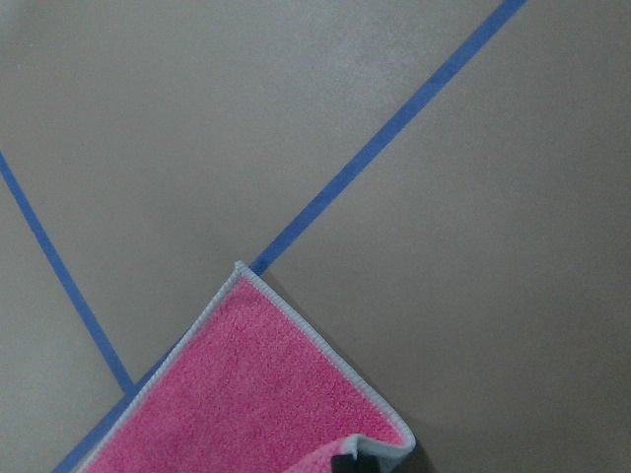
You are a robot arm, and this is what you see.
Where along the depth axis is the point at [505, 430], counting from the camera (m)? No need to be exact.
0.22 m
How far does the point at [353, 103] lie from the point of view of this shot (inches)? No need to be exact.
11 in
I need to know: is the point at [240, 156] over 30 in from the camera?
no
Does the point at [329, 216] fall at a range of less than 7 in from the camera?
no
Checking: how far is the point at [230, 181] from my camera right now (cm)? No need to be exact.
31 cm
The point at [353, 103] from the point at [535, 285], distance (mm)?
148 mm
